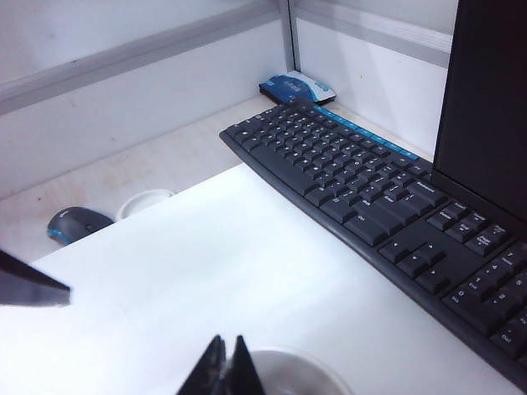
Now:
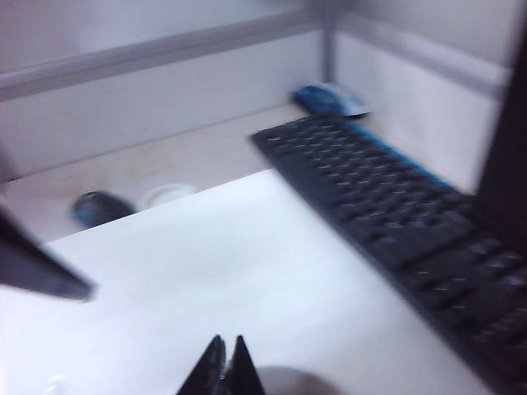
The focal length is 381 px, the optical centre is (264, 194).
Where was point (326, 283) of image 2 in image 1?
[307, 268]
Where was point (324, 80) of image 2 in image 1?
[288, 69]
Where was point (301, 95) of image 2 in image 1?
[267, 86]
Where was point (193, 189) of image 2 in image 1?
[169, 192]
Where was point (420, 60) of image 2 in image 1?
[375, 40]
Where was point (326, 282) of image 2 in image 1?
[306, 266]
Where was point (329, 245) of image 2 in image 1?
[306, 230]
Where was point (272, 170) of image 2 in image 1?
[245, 164]
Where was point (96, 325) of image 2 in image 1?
[86, 339]
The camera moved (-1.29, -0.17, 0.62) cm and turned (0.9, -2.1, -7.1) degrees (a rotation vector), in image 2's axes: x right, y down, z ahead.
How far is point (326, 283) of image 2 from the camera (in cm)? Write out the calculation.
In image 1: (307, 268)
Lens distortion: small
With the camera's turn undone = (307, 268) rotated by (-0.9, 2.1, 7.1) degrees = (311, 280)
Parallax in x = 311 − 326 = -15 px
Pixels from centre = 311 − 264 = 47 px
Depth = (focal length × move right − pixels from centre × move ahead) / parallax = (381 × (-1.29) − 47 × 0.62) / (-15) = (-491.49 − 29.14) / (-15) = -520.63 / (-15) = 34.7 cm
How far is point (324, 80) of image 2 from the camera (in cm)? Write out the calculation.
In image 1: (288, 69)
Lens distortion: small
With the camera's turn undone = (288, 69) rotated by (-0.9, 2.1, 7.1) degrees = (317, 80)
Parallax in x = 317 − 324 = -7 px, too small to triangulate
Depth ≈ 74.9 cm
